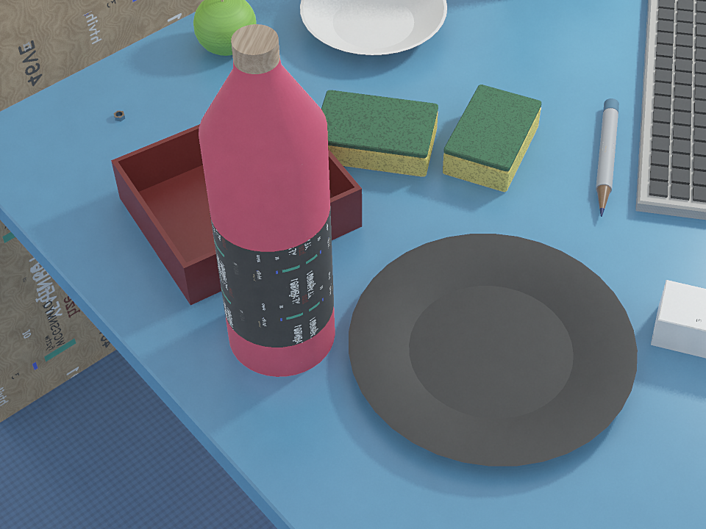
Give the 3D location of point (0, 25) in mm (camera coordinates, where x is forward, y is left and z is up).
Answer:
(1395, 398, 270)

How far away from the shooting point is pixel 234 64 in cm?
79.0

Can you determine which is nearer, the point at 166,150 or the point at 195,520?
the point at 166,150

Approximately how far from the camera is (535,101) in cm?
114.9

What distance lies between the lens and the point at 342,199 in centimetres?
105.4

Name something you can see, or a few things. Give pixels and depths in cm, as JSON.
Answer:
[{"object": "marker", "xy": [607, 152], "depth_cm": 113.2}, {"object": "sponge", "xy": [380, 131], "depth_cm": 112.9}]

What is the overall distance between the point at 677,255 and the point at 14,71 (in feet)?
2.65

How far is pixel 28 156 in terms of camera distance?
115.7 cm

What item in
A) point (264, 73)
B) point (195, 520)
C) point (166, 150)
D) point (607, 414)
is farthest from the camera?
point (195, 520)

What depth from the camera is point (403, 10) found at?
1283mm

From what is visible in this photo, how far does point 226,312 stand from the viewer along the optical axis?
3.176 ft

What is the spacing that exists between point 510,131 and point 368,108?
0.13 meters

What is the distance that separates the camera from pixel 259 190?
82.6 centimetres

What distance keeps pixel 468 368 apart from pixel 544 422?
7.8 centimetres

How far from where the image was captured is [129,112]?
1.19 meters

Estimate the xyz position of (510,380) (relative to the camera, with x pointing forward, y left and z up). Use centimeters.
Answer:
(98.4, -12.5, -9.2)

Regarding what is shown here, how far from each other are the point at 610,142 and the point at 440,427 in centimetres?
35.1

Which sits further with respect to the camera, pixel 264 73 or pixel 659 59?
pixel 659 59
